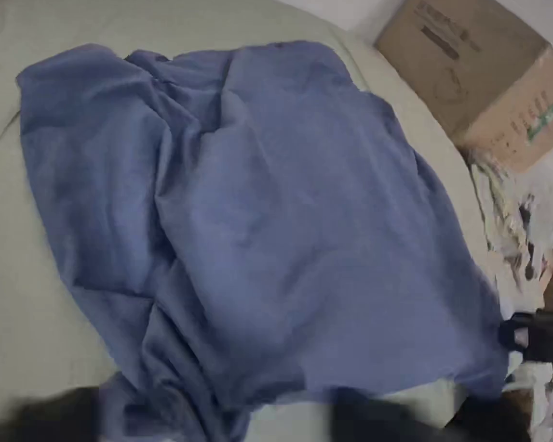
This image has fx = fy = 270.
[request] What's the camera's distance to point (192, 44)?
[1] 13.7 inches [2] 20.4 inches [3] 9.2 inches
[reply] [1]
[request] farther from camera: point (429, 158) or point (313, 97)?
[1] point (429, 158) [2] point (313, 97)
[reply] [1]
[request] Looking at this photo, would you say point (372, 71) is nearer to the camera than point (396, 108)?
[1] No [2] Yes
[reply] [1]
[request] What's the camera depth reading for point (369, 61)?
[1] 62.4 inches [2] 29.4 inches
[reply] [2]
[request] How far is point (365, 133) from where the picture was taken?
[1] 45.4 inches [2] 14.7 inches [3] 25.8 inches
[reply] [2]
